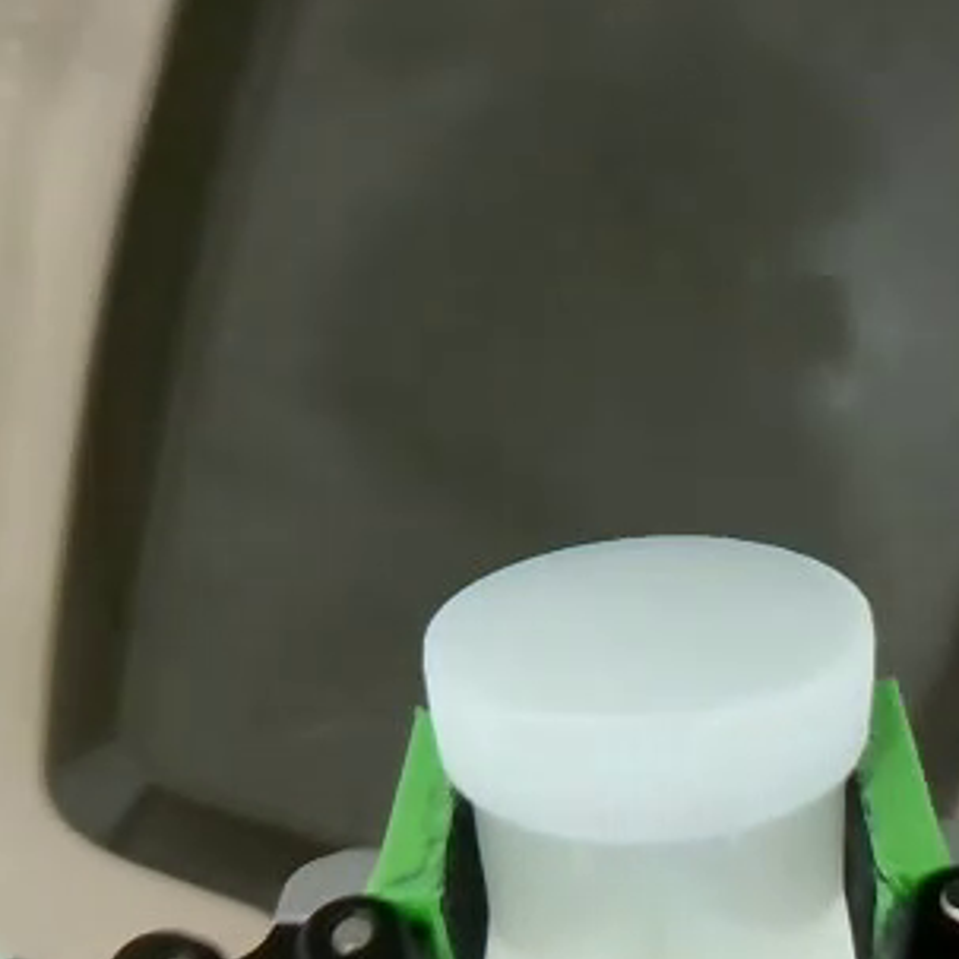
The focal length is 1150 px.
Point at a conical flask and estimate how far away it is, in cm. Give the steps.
Location: (647, 672)
Endpoints: (484, 866), (838, 864)
Size in the image = sqrt((838 - 484)^2 + (866 - 864)^2) = 354 px
Actual size: about 4.1 cm
Distance from the camera = focal length * actual size / size in the image = 1150 * 4.1 / 354 = 13.3 cm
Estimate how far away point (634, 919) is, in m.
0.12
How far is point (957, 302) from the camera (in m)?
0.32
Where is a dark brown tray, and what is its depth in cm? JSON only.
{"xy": [678, 257], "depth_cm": 31.9}
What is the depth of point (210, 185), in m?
0.31
